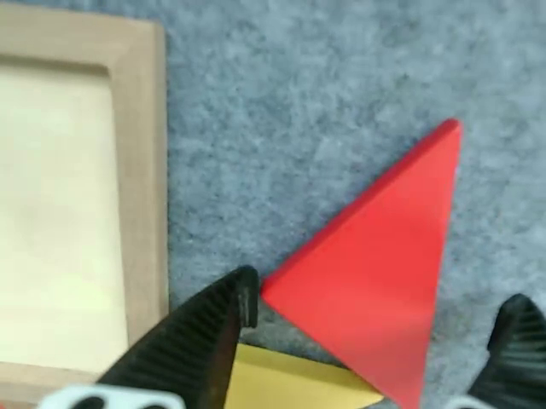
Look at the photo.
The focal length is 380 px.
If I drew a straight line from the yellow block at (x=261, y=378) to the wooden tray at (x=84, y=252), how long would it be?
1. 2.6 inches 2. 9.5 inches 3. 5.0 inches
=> 1
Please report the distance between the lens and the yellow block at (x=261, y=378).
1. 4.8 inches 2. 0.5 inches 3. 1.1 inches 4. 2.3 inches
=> 1
